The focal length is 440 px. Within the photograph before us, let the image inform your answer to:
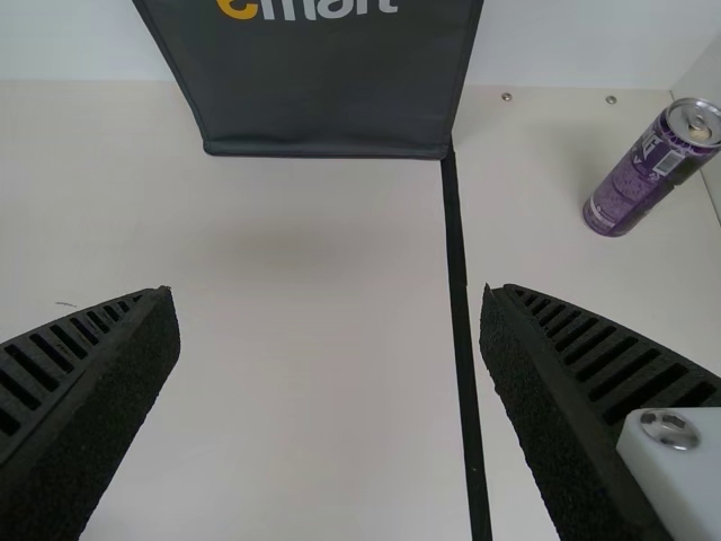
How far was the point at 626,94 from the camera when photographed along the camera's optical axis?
1.930 ft

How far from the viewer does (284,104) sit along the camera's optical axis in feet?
1.52

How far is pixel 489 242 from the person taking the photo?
49.1cm

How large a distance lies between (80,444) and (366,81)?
428 millimetres

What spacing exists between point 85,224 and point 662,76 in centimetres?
73.4

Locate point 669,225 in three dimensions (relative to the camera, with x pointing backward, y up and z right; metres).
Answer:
(-0.507, 0.051, 0.357)

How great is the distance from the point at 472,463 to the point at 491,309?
0.34 m

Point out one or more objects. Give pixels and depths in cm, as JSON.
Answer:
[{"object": "black strip", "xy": [460, 282], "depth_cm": 47.0}, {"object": "purple can", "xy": [649, 174], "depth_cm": 40.4}]

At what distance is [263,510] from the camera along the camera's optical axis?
1.241 feet

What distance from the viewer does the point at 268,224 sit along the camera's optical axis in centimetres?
49.4

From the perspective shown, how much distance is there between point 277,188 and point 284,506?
32.9 centimetres

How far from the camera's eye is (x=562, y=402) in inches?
2.88

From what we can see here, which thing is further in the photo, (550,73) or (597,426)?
(550,73)

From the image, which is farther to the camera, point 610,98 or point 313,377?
point 610,98

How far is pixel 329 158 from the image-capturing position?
0.53 m

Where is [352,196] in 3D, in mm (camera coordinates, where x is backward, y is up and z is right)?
(-512, 84, -11)

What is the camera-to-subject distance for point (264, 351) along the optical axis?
43.5 cm
